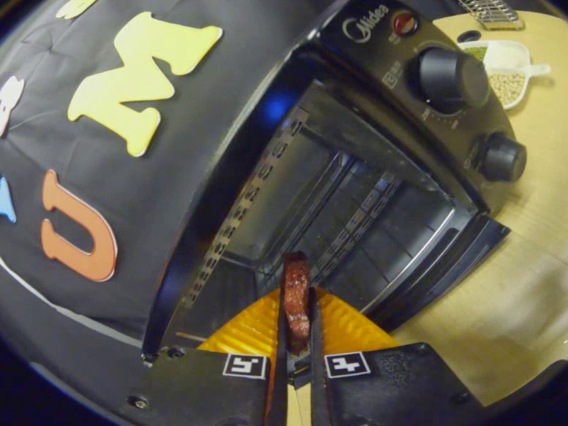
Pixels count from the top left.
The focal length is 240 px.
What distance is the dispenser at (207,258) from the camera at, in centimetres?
dispenser not found

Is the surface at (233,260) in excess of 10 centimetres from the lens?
yes

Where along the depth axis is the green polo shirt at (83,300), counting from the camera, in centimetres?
not in this picture

